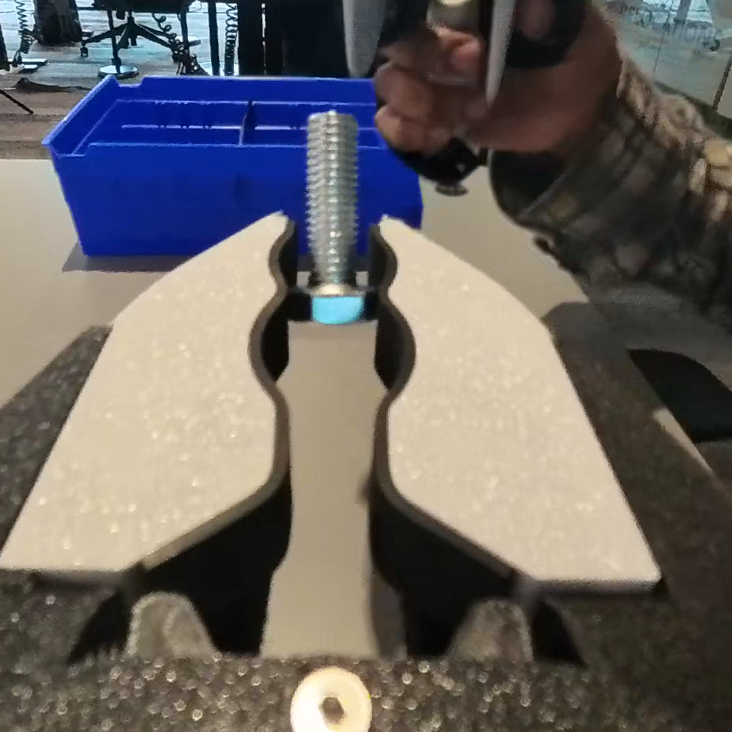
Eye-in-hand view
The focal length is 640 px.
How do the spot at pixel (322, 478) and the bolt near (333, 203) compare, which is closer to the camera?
The bolt near (333, 203).
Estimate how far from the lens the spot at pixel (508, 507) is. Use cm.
~7.3 centimeters.
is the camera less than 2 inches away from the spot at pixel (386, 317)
No.
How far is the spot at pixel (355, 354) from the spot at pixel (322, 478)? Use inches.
~4.3 inches.
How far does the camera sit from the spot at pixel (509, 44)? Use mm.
~226 millimeters.
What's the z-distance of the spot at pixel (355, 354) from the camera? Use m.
~0.435 meters.
